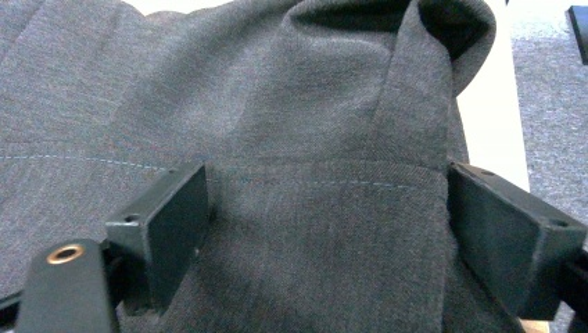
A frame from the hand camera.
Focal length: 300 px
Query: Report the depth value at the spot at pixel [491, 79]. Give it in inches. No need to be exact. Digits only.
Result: 6
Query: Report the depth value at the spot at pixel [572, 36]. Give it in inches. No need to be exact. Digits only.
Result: 40
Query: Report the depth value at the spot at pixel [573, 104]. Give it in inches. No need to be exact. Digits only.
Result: 35
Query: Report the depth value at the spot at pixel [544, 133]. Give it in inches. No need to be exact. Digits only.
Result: 33
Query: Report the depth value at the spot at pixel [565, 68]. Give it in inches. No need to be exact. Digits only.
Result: 37
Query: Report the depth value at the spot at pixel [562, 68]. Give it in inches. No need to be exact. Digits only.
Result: 38
